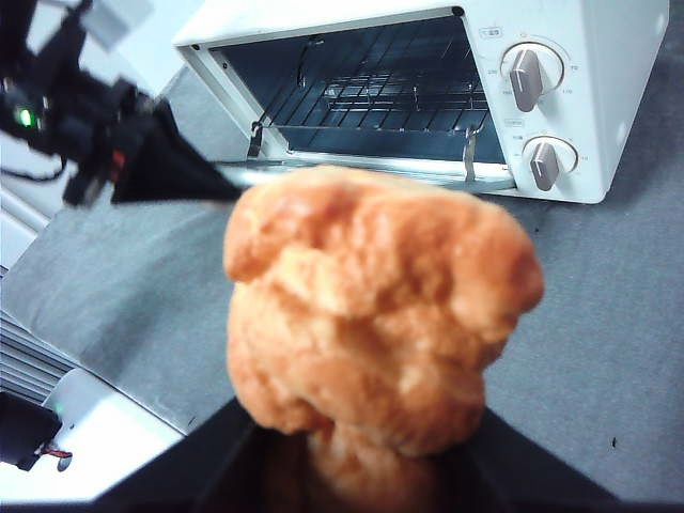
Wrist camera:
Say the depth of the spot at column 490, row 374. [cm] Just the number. 35.3
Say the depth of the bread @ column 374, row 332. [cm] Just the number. 7.2
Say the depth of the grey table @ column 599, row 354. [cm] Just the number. 32.9
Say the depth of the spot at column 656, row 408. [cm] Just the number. 29.7
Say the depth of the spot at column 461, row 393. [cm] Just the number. 7.4
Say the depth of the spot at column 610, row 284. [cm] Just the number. 35.2
